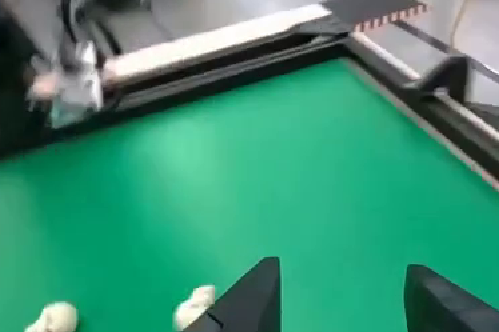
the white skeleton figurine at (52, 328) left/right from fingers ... left 16.6 centimeters
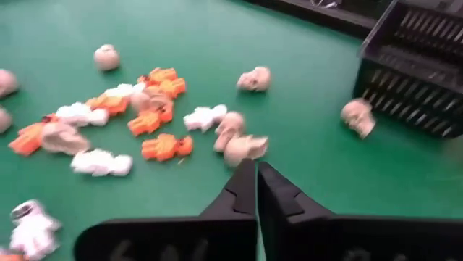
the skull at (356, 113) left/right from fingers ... right 9.2 centimeters
